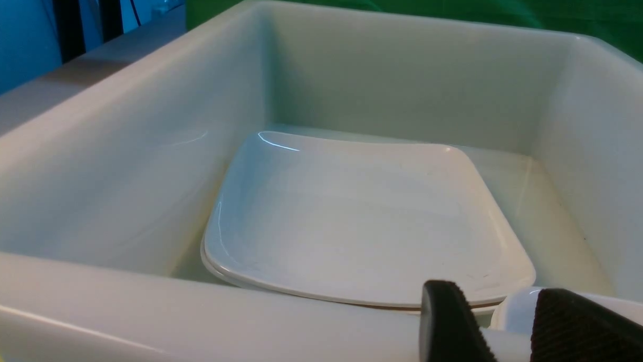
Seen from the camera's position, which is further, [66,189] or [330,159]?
[330,159]

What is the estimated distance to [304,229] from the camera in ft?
1.25

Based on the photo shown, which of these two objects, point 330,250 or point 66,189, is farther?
point 330,250

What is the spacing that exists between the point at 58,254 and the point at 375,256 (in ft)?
0.70

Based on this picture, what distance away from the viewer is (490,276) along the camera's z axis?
13.30 inches

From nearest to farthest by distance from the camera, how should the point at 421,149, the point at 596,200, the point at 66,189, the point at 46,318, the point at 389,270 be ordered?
the point at 46,318
the point at 66,189
the point at 389,270
the point at 596,200
the point at 421,149

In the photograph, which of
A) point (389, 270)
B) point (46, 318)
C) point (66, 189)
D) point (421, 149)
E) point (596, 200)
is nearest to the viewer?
point (46, 318)

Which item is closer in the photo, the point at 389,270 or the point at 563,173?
the point at 389,270

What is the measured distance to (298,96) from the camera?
1.986 ft

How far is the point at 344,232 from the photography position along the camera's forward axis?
15.01 inches

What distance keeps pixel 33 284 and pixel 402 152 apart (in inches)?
16.05

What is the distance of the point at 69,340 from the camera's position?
12.5 centimetres

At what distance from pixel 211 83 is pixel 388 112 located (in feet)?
0.82

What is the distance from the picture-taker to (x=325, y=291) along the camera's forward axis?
310mm

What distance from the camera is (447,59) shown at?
55.0 cm

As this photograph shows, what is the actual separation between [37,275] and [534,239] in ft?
1.31

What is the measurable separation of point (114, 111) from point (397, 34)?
36.8 centimetres

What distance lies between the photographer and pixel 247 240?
0.36 meters

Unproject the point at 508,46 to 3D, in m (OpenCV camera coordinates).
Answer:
(0.207, -0.149, 0.532)

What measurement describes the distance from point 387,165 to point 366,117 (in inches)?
5.17

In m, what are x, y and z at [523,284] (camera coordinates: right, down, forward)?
(0.135, 0.069, 0.317)

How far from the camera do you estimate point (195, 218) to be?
38.7 centimetres

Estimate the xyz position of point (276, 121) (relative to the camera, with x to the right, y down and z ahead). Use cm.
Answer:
(-5.8, -7.8, 62.0)
